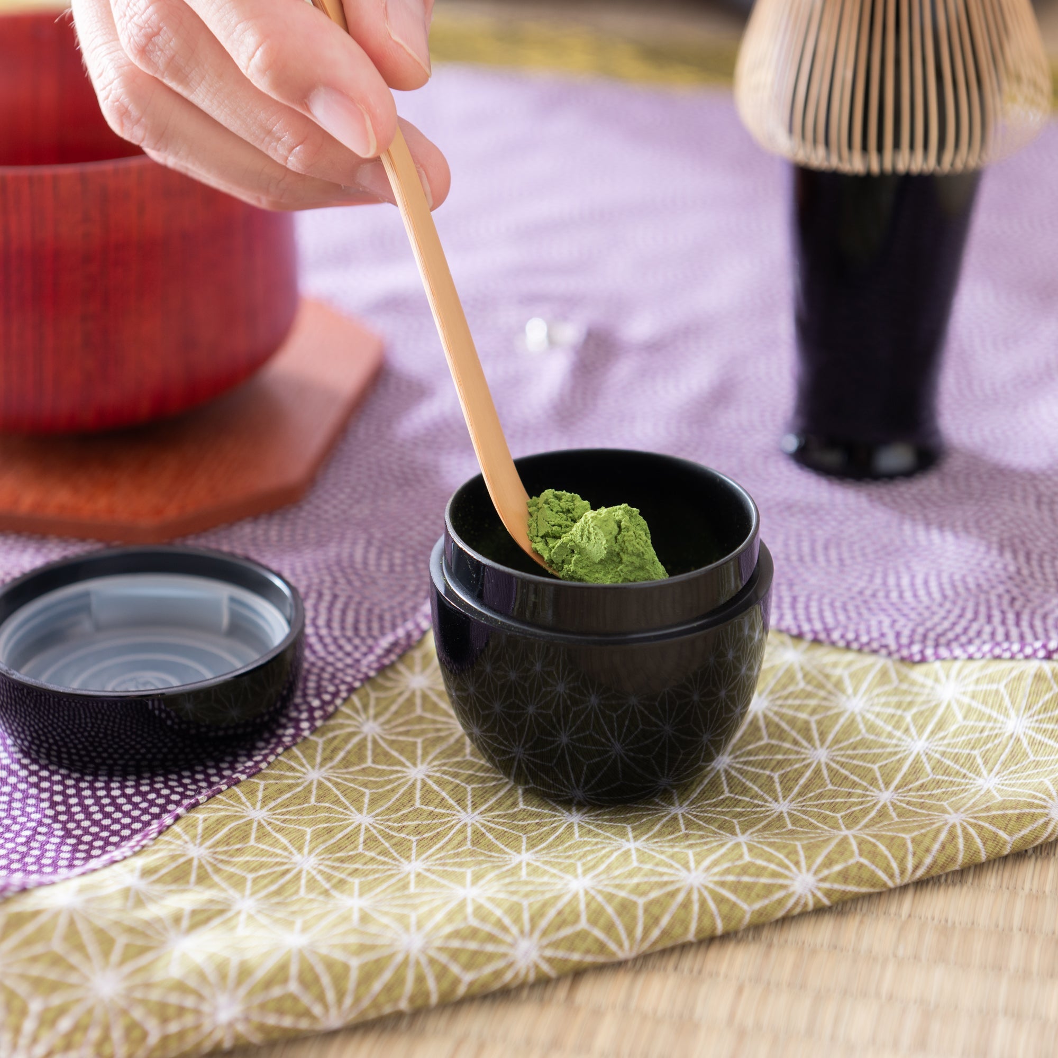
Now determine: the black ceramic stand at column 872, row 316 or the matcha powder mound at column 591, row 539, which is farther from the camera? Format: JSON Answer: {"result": "black ceramic stand"}
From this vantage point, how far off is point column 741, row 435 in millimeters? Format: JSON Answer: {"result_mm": 536}
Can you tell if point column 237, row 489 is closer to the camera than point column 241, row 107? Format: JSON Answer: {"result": false}
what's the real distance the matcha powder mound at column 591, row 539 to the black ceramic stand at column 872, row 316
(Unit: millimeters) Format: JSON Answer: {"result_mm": 160}
